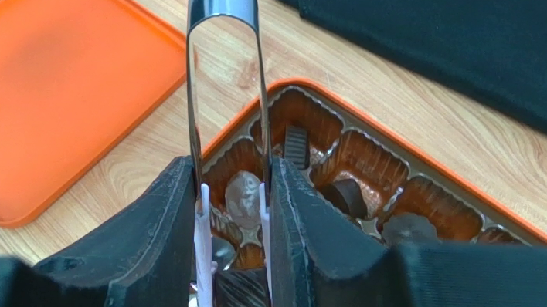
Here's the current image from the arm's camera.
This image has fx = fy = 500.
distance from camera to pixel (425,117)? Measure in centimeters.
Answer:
About 34.5 centimeters from the camera.
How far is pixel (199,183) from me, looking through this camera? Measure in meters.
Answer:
0.149 meters or so.
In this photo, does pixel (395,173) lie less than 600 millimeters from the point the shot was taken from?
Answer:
yep
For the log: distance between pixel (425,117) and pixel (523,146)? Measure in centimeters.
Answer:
My estimate is 6.3 centimeters.
